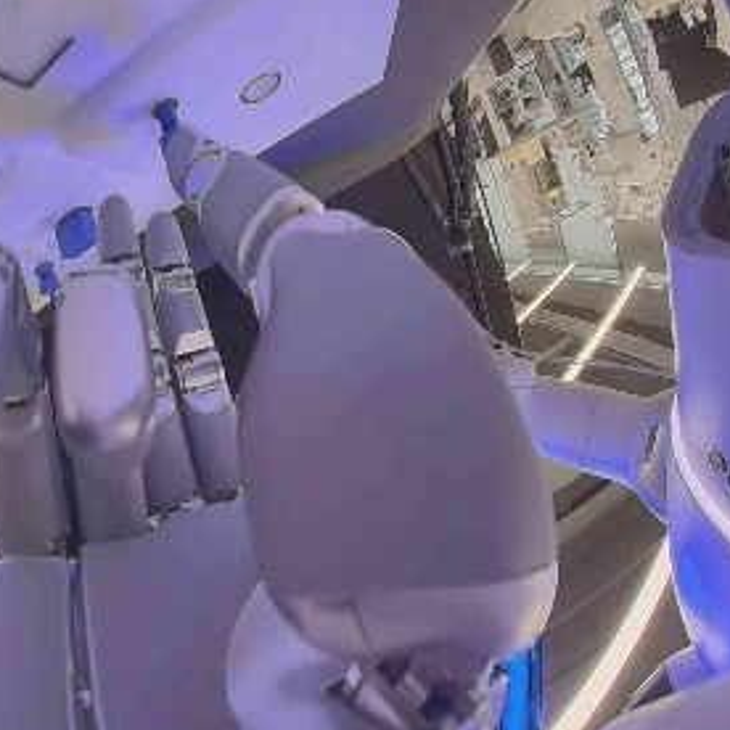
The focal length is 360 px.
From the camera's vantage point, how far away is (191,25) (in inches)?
3.30

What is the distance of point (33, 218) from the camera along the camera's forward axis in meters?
0.116

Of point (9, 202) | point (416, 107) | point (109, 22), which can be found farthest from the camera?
point (416, 107)

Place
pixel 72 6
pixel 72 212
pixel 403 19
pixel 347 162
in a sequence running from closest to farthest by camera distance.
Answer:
pixel 72 6, pixel 72 212, pixel 403 19, pixel 347 162

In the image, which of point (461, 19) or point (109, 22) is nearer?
point (109, 22)

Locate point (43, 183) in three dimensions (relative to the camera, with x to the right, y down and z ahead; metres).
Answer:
(-0.138, -0.060, 0.103)

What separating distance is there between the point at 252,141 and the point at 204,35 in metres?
0.117

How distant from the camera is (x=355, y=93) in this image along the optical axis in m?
0.235

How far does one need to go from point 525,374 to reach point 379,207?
375 mm

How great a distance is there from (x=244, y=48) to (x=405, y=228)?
613 mm

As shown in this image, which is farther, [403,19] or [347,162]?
[347,162]

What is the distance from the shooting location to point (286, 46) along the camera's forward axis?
0.428ft

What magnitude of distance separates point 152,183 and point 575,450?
0.515m

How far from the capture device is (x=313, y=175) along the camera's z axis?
405 millimetres

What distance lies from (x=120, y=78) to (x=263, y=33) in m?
0.060

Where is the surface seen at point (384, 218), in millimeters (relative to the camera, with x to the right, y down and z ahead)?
(45, -228, 685)

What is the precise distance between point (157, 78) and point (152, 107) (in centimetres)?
1.6

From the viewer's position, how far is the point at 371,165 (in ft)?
1.863

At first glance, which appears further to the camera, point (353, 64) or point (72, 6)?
point (353, 64)

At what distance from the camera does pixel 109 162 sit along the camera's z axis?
123 millimetres

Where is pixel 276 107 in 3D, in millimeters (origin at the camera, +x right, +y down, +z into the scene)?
(-47, -119, 179)

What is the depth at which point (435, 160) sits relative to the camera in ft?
2.333

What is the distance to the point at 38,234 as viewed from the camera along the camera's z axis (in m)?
0.129
